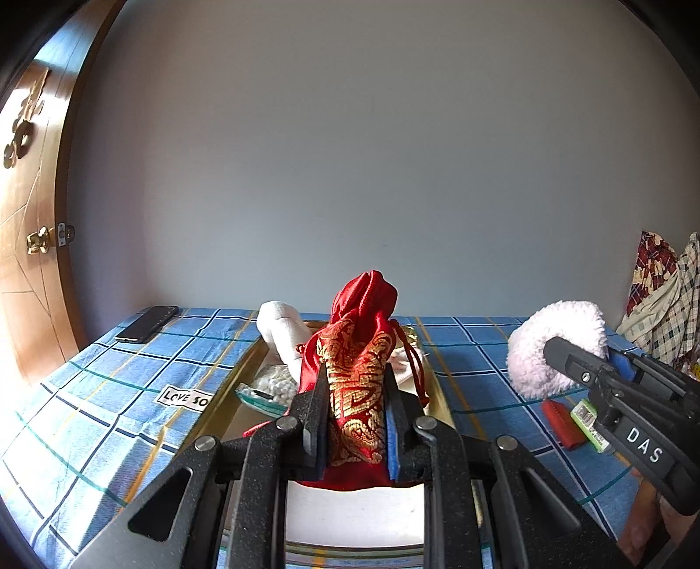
Of point (189, 347) and point (280, 304), the camera is farther from point (189, 347).
The nearer to the camera, of point (530, 194) and point (183, 131), is point (183, 131).
Given point (448, 85) and point (427, 427), the farther one from the lens is point (448, 85).
The range from the camera to point (283, 226) is 49.6 centimeters.
